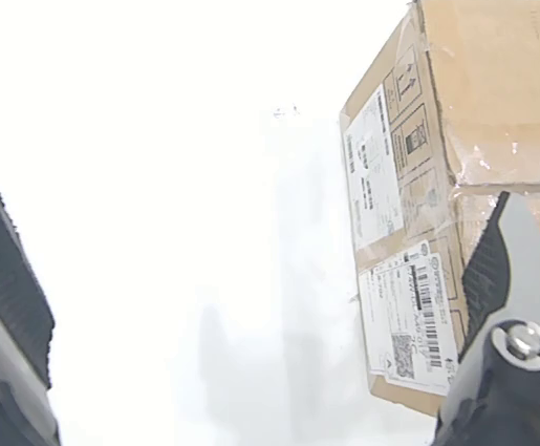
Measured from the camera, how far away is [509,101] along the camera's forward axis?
282 millimetres

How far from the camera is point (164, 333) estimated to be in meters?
0.382

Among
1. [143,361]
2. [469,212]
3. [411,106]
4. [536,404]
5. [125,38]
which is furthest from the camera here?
[125,38]

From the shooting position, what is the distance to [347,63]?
456mm

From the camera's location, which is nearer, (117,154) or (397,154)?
(397,154)

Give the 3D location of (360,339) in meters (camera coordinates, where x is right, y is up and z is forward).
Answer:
(0.071, -0.091, 0.408)

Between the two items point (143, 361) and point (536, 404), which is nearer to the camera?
point (536, 404)

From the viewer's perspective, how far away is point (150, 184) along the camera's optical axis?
40.3cm

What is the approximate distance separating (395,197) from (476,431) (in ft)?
0.874

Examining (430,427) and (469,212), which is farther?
(430,427)

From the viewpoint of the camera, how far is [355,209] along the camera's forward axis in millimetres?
413

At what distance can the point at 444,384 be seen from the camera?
283 mm

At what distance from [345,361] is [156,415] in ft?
0.484

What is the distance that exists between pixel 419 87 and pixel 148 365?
0.269m

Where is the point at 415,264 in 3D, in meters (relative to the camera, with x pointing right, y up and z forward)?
(0.087, -0.025, 0.308)

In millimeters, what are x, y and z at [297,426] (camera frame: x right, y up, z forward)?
(20, -151, 386)

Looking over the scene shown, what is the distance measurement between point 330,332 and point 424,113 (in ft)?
0.633

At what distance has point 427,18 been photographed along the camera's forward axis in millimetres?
285

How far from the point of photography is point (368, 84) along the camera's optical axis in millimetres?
370

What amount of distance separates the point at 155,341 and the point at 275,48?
0.272m

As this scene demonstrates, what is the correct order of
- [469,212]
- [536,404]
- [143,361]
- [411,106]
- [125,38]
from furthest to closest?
[125,38], [143,361], [411,106], [469,212], [536,404]

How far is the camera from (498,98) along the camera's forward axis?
0.925ft

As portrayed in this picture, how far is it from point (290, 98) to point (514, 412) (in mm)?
388
